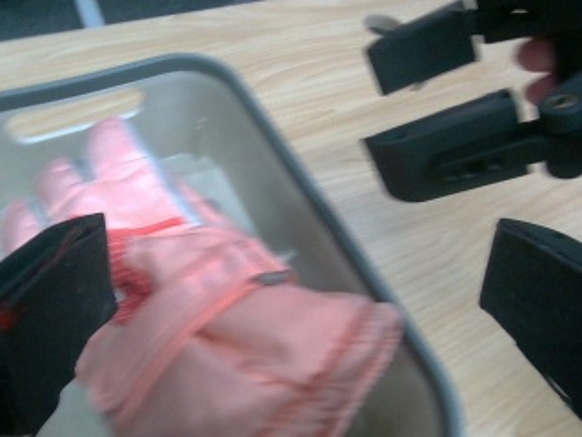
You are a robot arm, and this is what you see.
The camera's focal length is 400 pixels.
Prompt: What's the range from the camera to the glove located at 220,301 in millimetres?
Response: 112 millimeters

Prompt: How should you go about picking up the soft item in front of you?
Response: Pinch a fold of its fabric gently and lift straight up so it clears the sides of the bin.

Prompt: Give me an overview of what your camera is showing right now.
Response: A pink glove with red patches is lying in a grey plastic bin with a darker rim. The bin sits on a surface with a light wood grain, and black gripper parts show at the left and right edges of the view.

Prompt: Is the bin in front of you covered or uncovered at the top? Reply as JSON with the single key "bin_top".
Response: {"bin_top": "uncovered"}

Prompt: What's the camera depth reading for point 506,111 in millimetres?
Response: 95 millimeters

